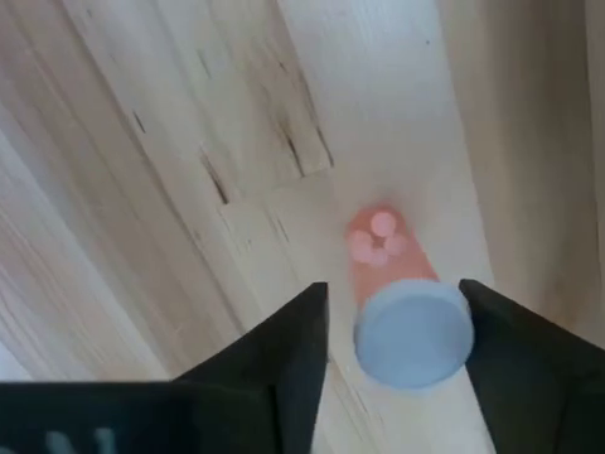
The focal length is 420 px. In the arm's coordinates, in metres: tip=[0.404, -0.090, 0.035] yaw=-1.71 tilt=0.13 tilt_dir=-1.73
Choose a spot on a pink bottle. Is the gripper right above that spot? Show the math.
Pink bottle: pixel (403, 314)
Going straight down, the gripper lands at: (392, 298)
Error right in the image ≈ -0.002 m
Error up in the image ≈ 0.008 m (measured in the arm's xy plane; from this camera angle, the point appears below the landing spot)
Image right, in the arm's axes = (cos(yaw), sin(yaw)) = (cos(-1.71), sin(-1.71)) = (-0.139, -0.990)
Image up, in the arm's axes = (-sin(yaw), cos(yaw)) = (0.990, -0.139)
Move = error right * image right + error up * image up = -0.002 * (-0.139, -0.990) + 0.008 * (0.990, -0.139) = (0.008, 0.001) m
New position = tip + move = (0.404, -0.090) + (0.008, 0.001) = (0.412, -0.089) m
Length of the move = sqrt(0.008^2 + 0.001^2) = 0.008 m
Lined up (within 0.02 m)? 0.008 < 0.02, so yes
